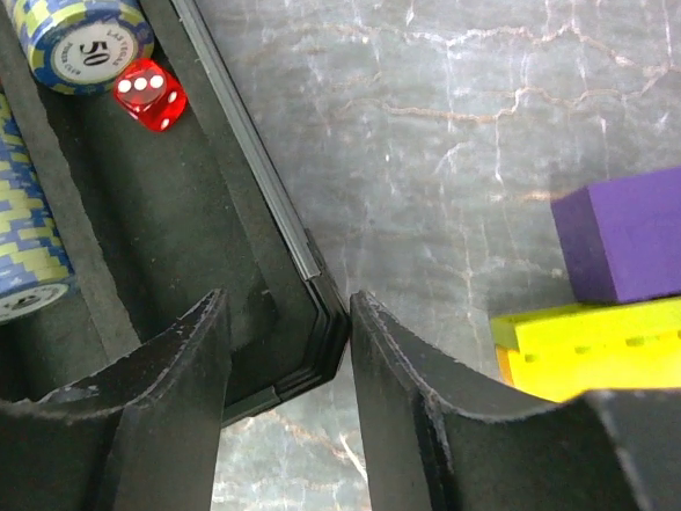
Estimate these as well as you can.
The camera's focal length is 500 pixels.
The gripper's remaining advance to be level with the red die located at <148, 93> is 6.2 centimeters.
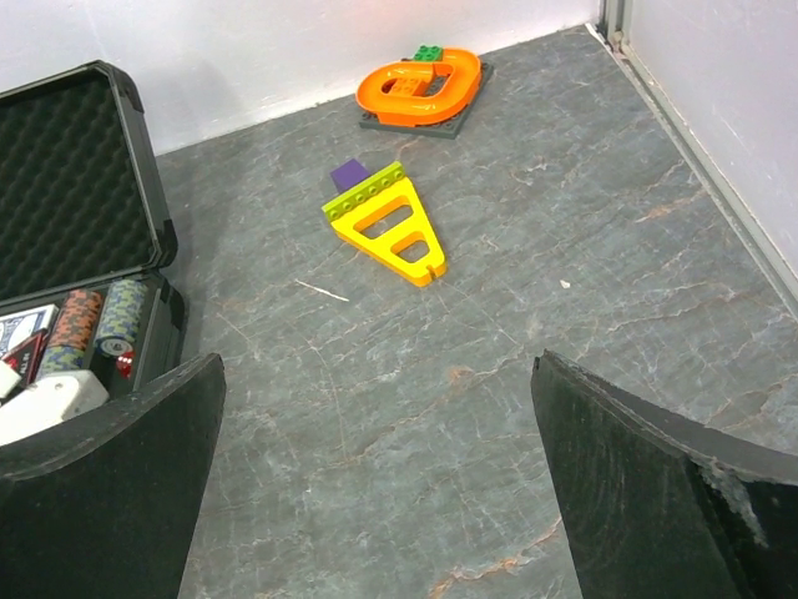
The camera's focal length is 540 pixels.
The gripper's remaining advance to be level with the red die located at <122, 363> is 18.3 centimeters.
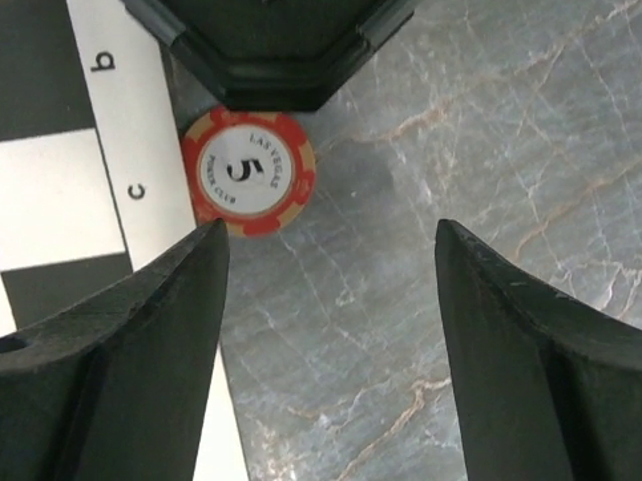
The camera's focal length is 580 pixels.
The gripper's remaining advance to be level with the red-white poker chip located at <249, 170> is 2.4 centimeters.
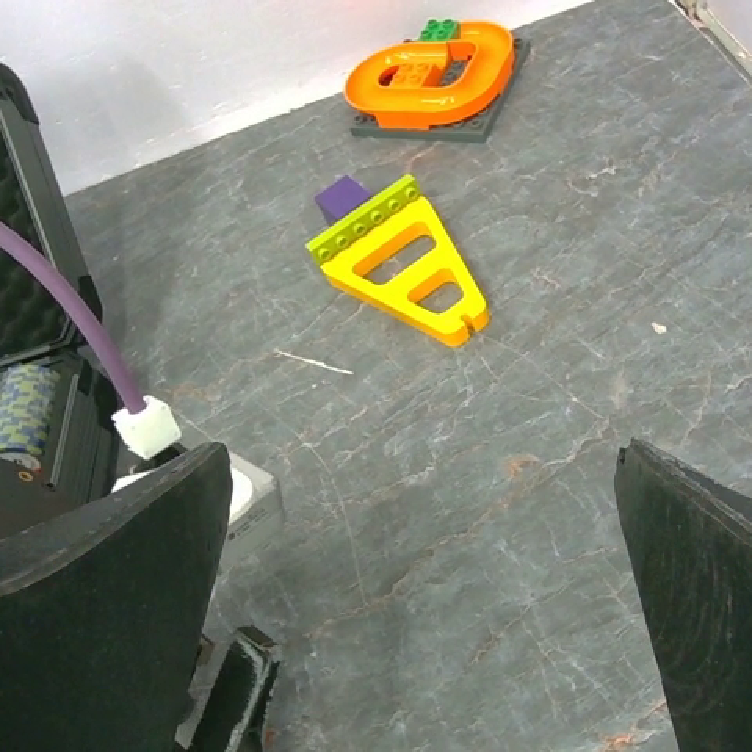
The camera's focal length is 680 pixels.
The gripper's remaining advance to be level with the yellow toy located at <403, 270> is 29.4 centimeters.
